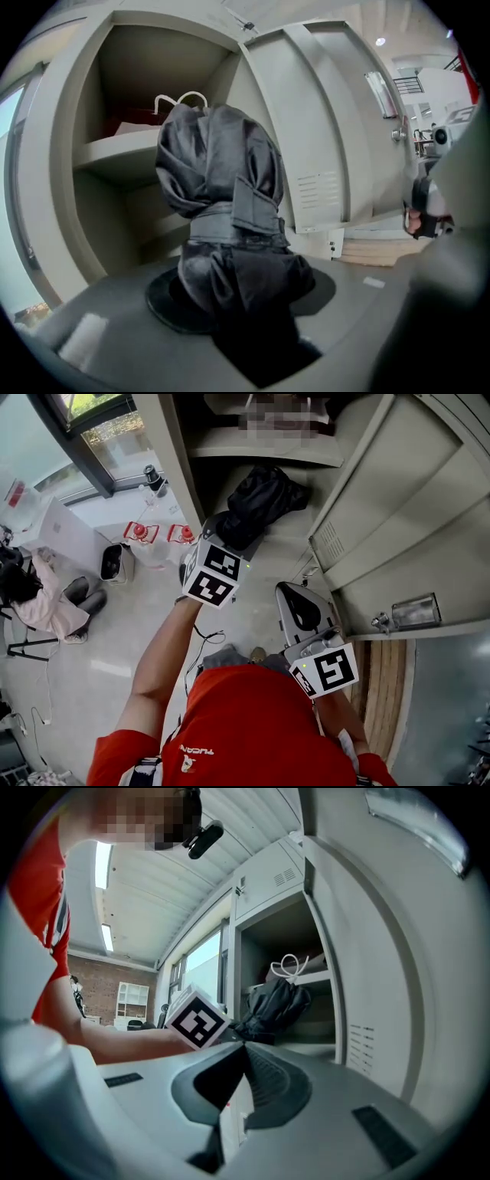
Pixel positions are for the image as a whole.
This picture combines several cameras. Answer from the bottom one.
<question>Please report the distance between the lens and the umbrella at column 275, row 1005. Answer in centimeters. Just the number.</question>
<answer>21.2</answer>
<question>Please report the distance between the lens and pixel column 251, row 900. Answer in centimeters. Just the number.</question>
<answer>35.5</answer>
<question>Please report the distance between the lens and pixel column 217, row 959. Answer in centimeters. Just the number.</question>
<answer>184.6</answer>
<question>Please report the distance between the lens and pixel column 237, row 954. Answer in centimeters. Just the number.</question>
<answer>36.0</answer>
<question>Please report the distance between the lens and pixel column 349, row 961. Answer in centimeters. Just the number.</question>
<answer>13.7</answer>
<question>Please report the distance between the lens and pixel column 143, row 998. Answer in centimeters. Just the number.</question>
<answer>313.6</answer>
